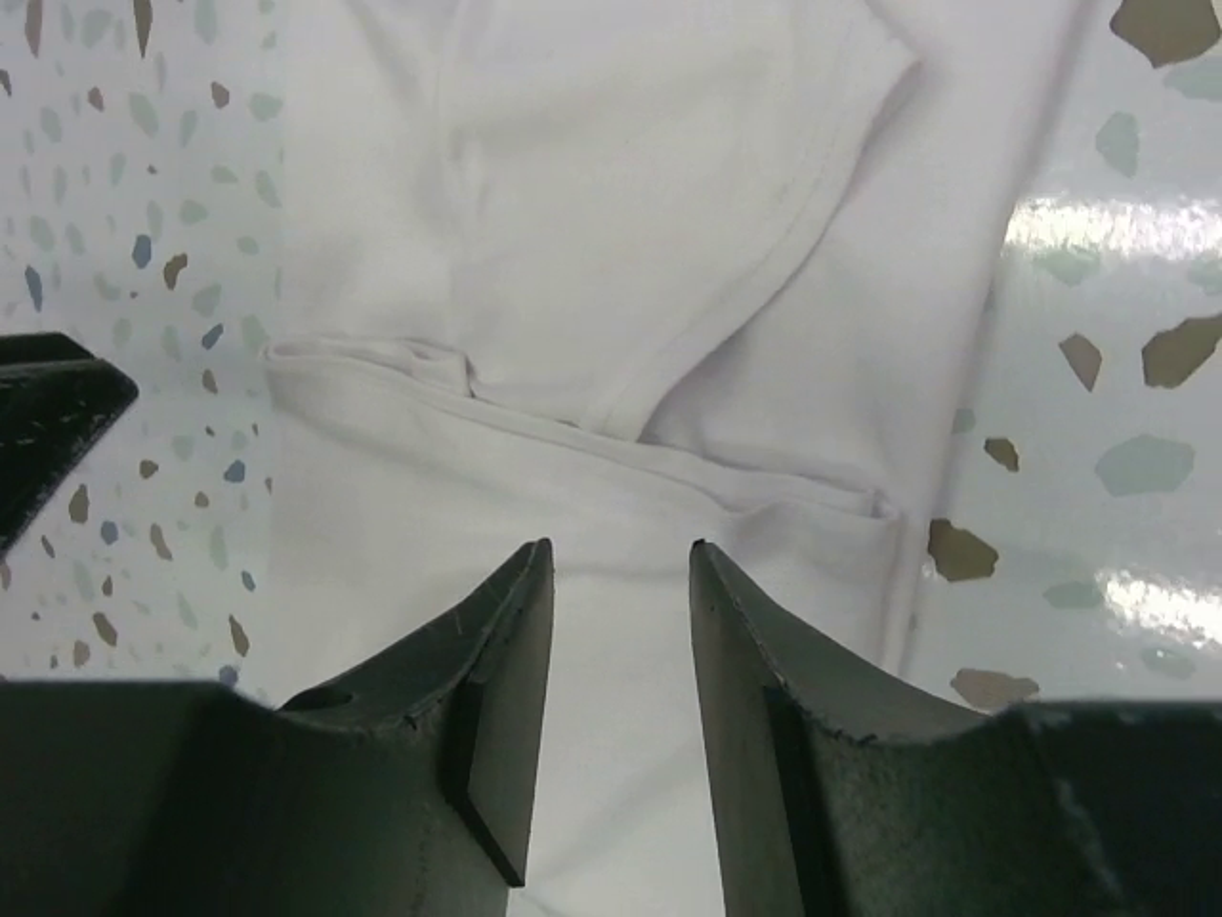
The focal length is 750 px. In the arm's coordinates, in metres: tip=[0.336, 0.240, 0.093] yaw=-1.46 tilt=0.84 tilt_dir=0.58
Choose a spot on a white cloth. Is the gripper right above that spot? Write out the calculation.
White cloth: at (846, 373)
Where the gripper would land: (746, 494)
Gap right in the picture ≈ 0.027 m
Gap up in the picture ≈ 0.035 m
Picture right, in the arm's axes = (cos(yaw), sin(yaw)) = (cos(-1.46), sin(-1.46)) = (0.111, -0.994)
Picture up, in the arm's axes = (-sin(yaw), cos(yaw)) = (0.994, 0.111)
Move = gap right × picture right + gap up × picture up = 0.027 × (0.111, -0.994) + 0.035 × (0.994, 0.111) = (0.038, -0.023) m
New position = tip + move = (0.336, 0.240) + (0.038, -0.023) = (0.374, 0.217) m
Distance to move = √(0.038² + (-0.023)²) = 0.044 m
Lined up (within 0.02 m)? 0.044 ≥ 0.02, so no
